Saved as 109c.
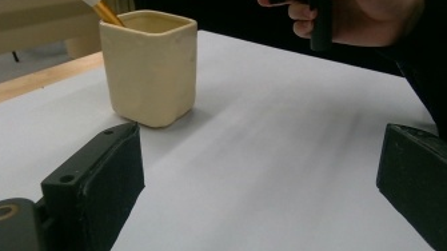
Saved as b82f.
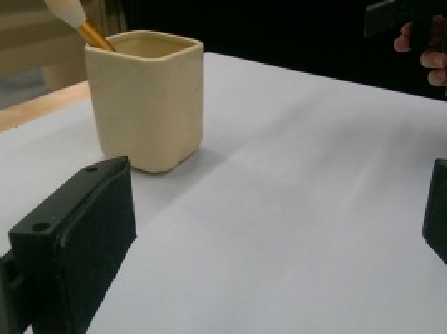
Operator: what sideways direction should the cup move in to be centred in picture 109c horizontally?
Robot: right
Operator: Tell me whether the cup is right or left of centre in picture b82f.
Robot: left
